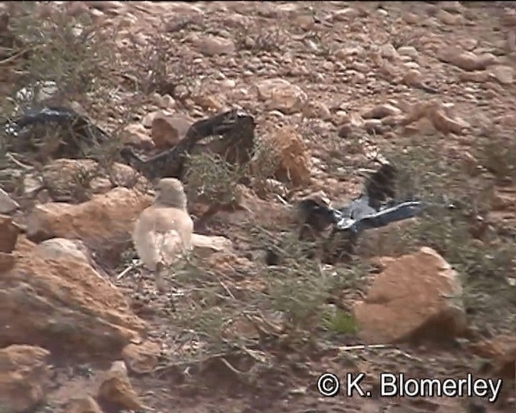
1. Okay, and how long is the large orange rock near (91, 219)?
That's around 0.6 ft.
2. To pick up the clump of grass near (60, 52), how wide is it across?
It's about 0.6 ft across.
3. I need the width of the pale sandy bird near (164, 229).
Approximately 0.3 ft.
4. Give me the direct distance from the small green plant near (339, 321) to the clump of grass near (60, 52).
About 2.8 ft.
